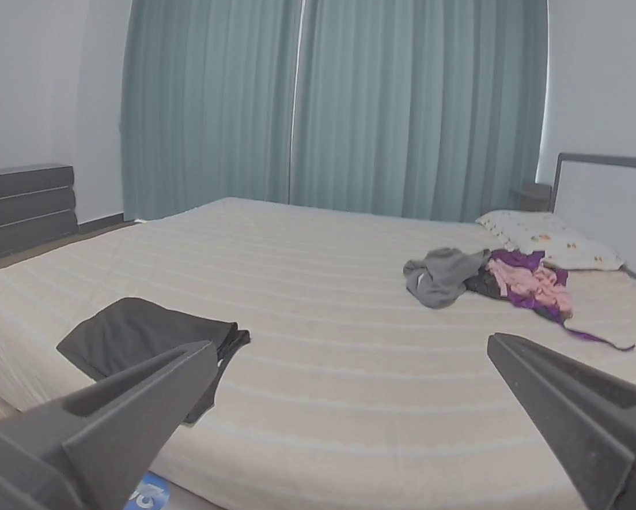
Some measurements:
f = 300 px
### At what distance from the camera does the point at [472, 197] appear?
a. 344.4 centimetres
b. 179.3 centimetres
b. 179.3 centimetres

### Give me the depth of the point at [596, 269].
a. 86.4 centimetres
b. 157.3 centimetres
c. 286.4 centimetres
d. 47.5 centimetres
a. 86.4 centimetres

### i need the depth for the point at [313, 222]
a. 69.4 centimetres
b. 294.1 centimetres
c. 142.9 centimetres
c. 142.9 centimetres

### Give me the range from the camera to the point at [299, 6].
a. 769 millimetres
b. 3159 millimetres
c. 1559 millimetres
c. 1559 millimetres

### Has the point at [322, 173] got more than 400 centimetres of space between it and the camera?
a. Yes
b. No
b. No

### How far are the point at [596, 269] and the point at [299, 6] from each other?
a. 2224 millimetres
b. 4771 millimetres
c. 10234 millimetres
a. 2224 millimetres

